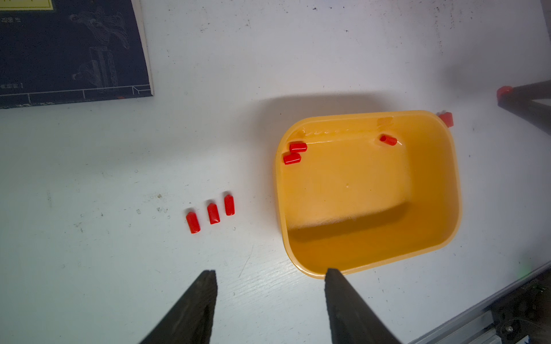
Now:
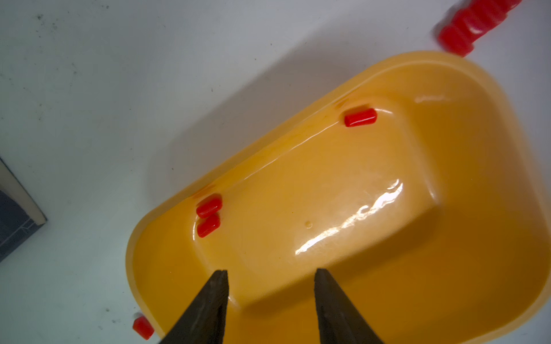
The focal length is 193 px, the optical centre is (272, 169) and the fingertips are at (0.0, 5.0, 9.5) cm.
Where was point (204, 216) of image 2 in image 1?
[292, 151]
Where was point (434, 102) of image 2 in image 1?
[424, 145]
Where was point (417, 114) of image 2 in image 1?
[412, 150]
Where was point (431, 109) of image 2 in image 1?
[422, 149]
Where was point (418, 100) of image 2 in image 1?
[417, 142]
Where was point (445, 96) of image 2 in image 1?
[432, 143]
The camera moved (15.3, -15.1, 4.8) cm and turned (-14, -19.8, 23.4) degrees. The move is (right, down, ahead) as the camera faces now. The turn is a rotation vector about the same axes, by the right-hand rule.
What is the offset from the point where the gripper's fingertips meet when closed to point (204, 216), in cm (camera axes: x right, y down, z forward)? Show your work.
Same point in image 1: (292, 151)
Lens distortion: small
Corrected for the turn = (292, 151) rotated by (14, 19.8, -23.4) degrees = (345, 75)
Parallax in x = 345 - 204 = 141 px
Pixels from centre = 345 - 272 = 73 px
Depth = (focal length * move right - pixels from centre * move ahead) / parallax = (193 * 15.3 - 73 * 4.8) / 141 = (2952.9 - 350.4) / 141 = 2602.5 / 141 = 18.5 cm
Right of the camera ≈ -6.5 cm
Down from the camera ≈ 4.1 cm
Offset = (right, down, depth) - fingertips = (-6.5, 4.1, 18.5) - (0.0, 5.0, 9.5) = (-6.5, -0.9, 9.0) cm
Between the fingers? no
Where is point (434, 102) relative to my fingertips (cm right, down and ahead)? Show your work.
Same point in image 1: (424, 145)
Lens distortion: small
Corrected for the turn = (424, 145) rotated by (14, 19.8, -23.4) degrees = (563, -51)
Parallax in y = -51 - 102 = -153 px
Pixels from centre = -51 - 169 = -220 px
Depth = (focal length * move down - pixels from centre * move ahead) / parallax = (193 * (-15.1) - (-220) * 4.8) / (-153) = (-2914.3 - (-1056)) / (-153) = -1858.3 / (-153) = 12.1 cm
Right of the camera ≈ 10.2 cm
Down from the camera ≈ -4.0 cm
Offset = (right, down, depth) - fingertips = (10.2, -4.0, 12.1) - (0.0, 5.0, 9.5) = (10.2, -9.0, 2.6) cm
Between the fingers? no
